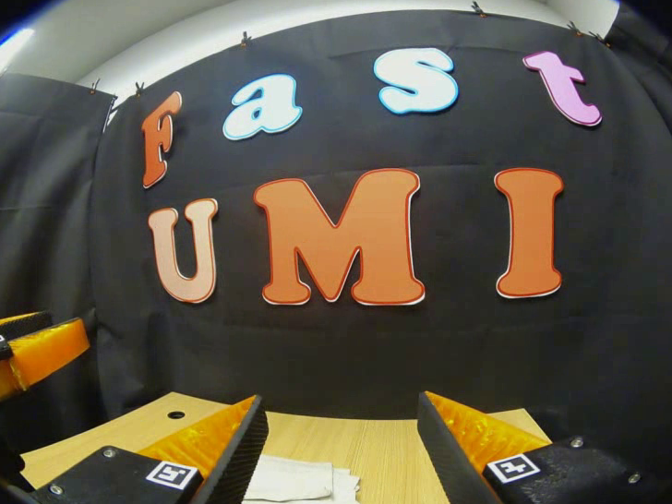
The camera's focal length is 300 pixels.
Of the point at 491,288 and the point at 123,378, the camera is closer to the point at 491,288.
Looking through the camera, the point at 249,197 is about 0.647 metres away.
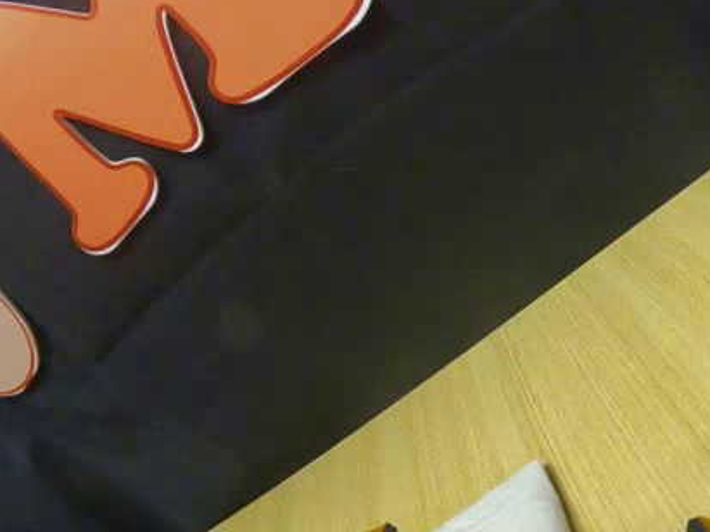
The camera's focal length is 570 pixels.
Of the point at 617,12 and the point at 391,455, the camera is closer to the point at 617,12.
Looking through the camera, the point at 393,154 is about 0.462 metres away.
